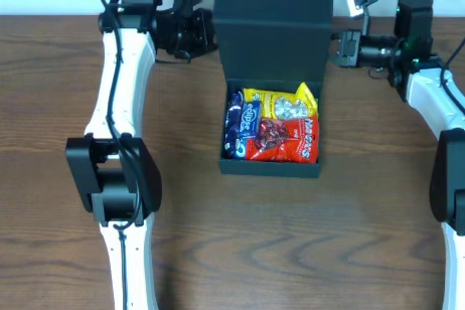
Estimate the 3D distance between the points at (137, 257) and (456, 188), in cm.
43.8
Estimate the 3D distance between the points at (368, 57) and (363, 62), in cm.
1.4
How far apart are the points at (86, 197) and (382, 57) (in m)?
0.539
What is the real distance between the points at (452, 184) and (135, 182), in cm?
40.3
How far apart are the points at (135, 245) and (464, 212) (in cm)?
44.2
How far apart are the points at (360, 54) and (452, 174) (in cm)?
33.4
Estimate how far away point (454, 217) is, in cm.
59.6
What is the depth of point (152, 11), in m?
0.668
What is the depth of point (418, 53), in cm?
77.8
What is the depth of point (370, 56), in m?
0.818
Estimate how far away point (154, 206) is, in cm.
63.3
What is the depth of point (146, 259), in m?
0.676
